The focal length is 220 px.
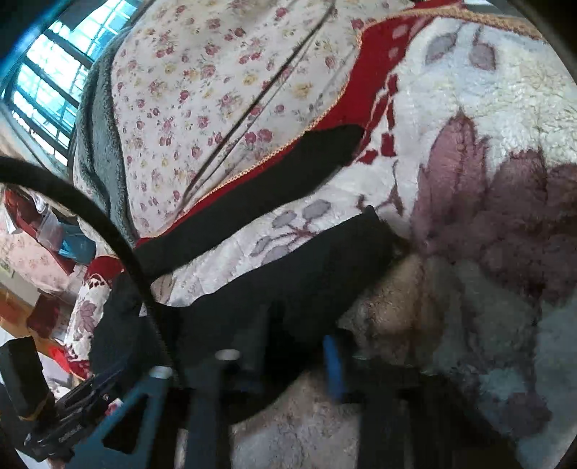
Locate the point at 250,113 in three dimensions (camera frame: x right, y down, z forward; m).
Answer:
(-0.065, -0.231, 0.301)

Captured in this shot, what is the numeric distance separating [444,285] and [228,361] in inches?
4.03

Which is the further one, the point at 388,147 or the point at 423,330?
the point at 388,147

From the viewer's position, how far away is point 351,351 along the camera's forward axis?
8.0 centimetres

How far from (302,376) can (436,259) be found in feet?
0.31

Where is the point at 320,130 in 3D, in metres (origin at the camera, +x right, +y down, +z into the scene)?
(0.037, -0.153, 0.239)

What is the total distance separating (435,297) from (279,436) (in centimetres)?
11.0

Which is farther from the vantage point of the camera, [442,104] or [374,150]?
[374,150]

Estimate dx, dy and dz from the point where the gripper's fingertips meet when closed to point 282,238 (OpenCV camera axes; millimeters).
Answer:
(-8, -51, 49)

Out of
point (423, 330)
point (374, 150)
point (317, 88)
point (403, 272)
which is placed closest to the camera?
point (423, 330)

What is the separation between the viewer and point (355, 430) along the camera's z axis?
0.258 ft

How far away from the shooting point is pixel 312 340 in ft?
0.34

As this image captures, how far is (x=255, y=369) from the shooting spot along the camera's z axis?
7.2 centimetres

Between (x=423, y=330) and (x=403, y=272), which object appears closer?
(x=423, y=330)

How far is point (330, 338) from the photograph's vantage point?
0.09 meters

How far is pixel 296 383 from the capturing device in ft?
0.35

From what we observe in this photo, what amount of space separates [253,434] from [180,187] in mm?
463

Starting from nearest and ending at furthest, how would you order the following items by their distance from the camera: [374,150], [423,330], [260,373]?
1. [260,373]
2. [423,330]
3. [374,150]

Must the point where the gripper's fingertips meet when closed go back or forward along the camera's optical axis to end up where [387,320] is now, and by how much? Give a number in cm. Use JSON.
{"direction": "back", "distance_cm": 2.4}

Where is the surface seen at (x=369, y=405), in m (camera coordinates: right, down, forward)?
(0.023, 0.045, 0.053)

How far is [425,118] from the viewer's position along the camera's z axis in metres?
0.10

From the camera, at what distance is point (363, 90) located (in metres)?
0.19

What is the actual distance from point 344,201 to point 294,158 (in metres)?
0.10

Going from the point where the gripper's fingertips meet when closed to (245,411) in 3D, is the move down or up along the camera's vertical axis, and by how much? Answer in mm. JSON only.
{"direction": "down", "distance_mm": 53}

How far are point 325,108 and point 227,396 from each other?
0.34m

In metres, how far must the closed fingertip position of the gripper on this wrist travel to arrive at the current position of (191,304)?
0.10

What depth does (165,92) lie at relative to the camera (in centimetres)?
32.8
